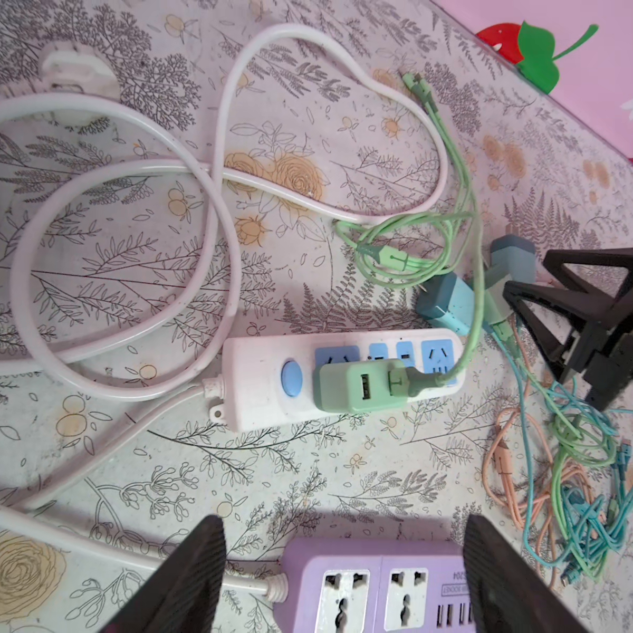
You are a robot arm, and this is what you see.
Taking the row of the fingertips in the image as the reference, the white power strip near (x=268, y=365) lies above it.
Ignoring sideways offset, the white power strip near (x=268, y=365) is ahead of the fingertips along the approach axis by 11 cm.
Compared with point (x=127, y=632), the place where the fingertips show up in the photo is higher.
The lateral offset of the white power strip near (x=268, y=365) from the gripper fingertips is 5 cm to the left.
